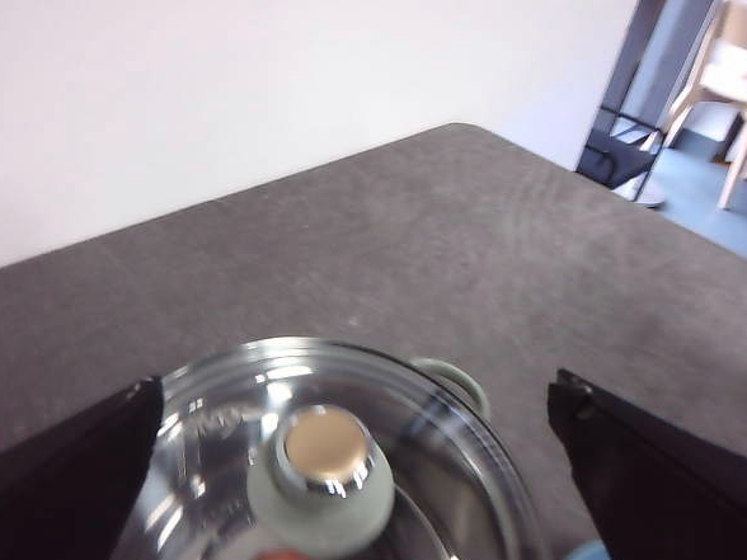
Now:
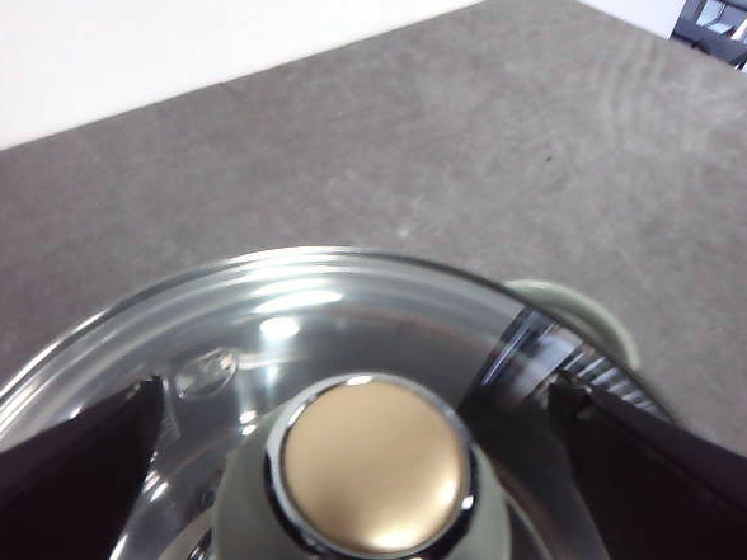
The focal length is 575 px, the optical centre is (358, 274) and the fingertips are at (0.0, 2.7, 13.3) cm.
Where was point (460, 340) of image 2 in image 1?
[385, 399]
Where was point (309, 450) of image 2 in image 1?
[297, 438]
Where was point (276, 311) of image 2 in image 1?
[271, 380]
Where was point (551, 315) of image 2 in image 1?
[437, 382]
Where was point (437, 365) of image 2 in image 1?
[369, 413]
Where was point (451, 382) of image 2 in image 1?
[383, 428]
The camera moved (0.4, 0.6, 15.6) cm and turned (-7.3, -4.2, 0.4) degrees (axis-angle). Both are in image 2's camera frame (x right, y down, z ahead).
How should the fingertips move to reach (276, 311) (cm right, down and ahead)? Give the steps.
Match in image 1: (271, 380)
Lens distortion: small
With the camera's turn undone = (271, 380) rotated by (7.3, 4.2, -0.4) degrees = (315, 305)
Disparity in x = 315 - 276 = 39 px
Pixels from centre = 315 - 358 = -43 px
Depth = (focal length * move right - pixels from centre * move ahead) / disparity = (575 * 0.4 - (-43) * 15.6) / 39 = (230 - (-670.8)) / 39 = 900.8 / 39 = 23.1 cm
Right of the camera = (x - centre x) * depth / focal length = (276 - 358) * 23.1 / 575 = -3.3 cm
Down from the camera = (y - centre y) * depth / focal length = (311 - 274) * 23.1 / 575 = 1.5 cm
From the fingertips = (right, down, depth) - fingertips = (-3.3, 1.5, 23.1) - (0.0, 2.7, 13.3) = (-3.3, -1.2, 9.8) cm
Between the fingers? no
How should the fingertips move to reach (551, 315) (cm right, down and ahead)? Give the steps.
Match in image 1: (437, 382)
Lens distortion: small
With the camera's turn undone = (437, 382) rotated by (7.3, 4.2, -0.4) degrees = (479, 308)
Disparity in x = 479 - 551 = -72 px
Pixels from centre = 479 - 358 = 121 px
Depth = (focal length * move right - pixels from centre * move ahead) / disparity = (575 * 0.4 - 121 * 15.6) / (-72) = (230 - 1887.6) / (-72) = -1657.6 / (-72) = 23.0 cm
Right of the camera = (x - centre x) * depth / focal length = (551 - 358) * 23.0 / 575 = 7.7 cm
Down from the camera = (y - centre y) * depth / focal length = (315 - 274) * 23.0 / 575 = 1.6 cm
From the fingertips = (right, down, depth) - fingertips = (7.7, 1.6, 23.0) - (0.0, 2.7, 13.3) = (7.7, -1.1, 9.7) cm
Between the fingers? no
